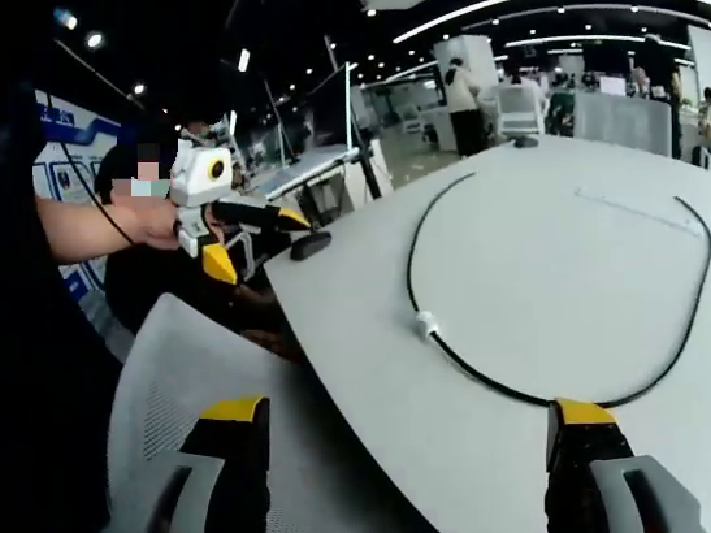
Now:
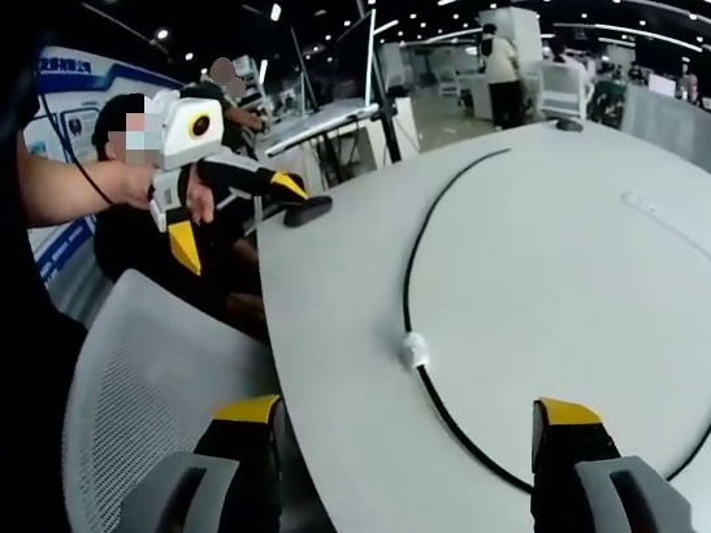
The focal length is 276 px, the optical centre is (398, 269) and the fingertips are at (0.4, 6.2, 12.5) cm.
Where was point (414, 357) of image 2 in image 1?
[427, 326]
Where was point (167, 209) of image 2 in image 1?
[197, 236]
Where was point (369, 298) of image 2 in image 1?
[380, 298]
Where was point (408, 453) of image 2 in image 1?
[436, 399]
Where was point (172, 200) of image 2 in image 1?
[200, 229]
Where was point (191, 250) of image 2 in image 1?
[226, 264]
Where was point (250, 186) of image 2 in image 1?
[259, 221]
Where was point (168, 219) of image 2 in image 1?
[200, 243]
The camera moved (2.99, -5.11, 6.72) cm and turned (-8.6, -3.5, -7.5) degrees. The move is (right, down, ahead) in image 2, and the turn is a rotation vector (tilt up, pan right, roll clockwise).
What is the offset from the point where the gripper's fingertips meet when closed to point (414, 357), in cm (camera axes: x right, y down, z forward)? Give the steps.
Same point in image 1: (427, 326)
Lens distortion: small
Corrected for the turn = (427, 326) rotated by (8.6, 3.5, 7.5) degrees = (438, 288)
Disparity in y = 288 - 357 = -69 px
Pixels from centre = 288 - 269 = 19 px
Depth = (focal length · move down - pixels from centre · move ahead) / disparity = (276 · (-5.11) - 19 · 6.72) / (-69) = (-1410.36 - 127.68) / (-69) = -1538.04 / (-69) = 22.3 cm
Right of the camera ≈ 1.4 cm
Down from the camera ≈ 7.3 cm
From the fingertips = (right, down, depth) - fingertips = (1.4, 7.3, 22.3) - (0.4, 6.2, 12.5) = (1.0, 1.1, 9.8) cm
Between the fingers? no
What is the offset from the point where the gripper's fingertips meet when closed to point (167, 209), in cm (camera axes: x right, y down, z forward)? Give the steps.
Same point in image 1: (197, 236)
Lens distortion: too large to triangulate
Estimated depth ≈ 15.5 cm
Right of the camera ≈ -18.1 cm
Down from the camera ≈ -4.7 cm
From the fingertips = (right, down, depth) - fingertips = (-18.1, -4.7, 15.5) - (0.4, 6.2, 12.5) = (-18.5, -10.9, 3.0) cm
Between the fingers? no
